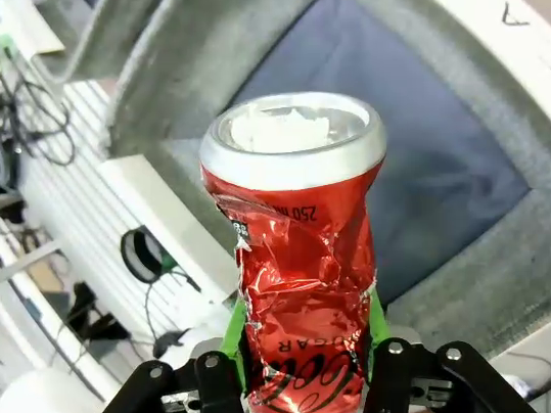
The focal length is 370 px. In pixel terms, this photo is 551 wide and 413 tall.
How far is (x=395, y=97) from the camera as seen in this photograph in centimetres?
25.2

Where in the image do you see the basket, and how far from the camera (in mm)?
[159, 34], 212 mm

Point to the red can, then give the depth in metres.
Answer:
(297, 279), 0.106 metres

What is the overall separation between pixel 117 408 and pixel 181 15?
21.7 centimetres

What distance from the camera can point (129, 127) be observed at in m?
0.26

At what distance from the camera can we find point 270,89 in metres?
0.29

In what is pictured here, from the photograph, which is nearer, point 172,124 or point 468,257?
point 468,257

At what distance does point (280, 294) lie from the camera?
0.11m

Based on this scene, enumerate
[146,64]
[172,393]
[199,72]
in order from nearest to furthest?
[172,393], [146,64], [199,72]

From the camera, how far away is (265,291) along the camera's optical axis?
0.356 feet

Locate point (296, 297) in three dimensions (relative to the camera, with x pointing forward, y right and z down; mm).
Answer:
(107, 6, 27)

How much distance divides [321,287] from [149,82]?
0.682ft

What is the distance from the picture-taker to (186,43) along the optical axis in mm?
244

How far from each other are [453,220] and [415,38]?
13.6 cm

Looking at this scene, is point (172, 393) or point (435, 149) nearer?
point (172, 393)

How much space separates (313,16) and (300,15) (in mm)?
10

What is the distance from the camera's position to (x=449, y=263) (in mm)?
262

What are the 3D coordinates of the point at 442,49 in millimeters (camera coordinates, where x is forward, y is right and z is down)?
(216, 109, -106)

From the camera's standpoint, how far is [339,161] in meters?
0.09
